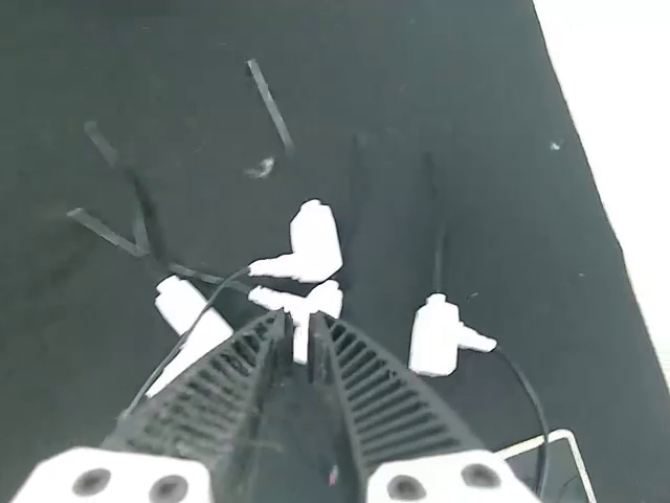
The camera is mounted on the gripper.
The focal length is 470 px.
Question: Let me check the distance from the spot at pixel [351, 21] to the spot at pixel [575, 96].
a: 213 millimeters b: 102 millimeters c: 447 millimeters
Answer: a: 213 millimeters

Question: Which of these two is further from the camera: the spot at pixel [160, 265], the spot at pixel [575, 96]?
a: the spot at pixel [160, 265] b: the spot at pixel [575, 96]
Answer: b: the spot at pixel [575, 96]

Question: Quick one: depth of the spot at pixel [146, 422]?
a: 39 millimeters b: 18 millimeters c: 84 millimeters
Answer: c: 84 millimeters

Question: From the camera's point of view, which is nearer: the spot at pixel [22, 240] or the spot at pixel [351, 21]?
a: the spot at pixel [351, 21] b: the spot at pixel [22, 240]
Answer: b: the spot at pixel [22, 240]

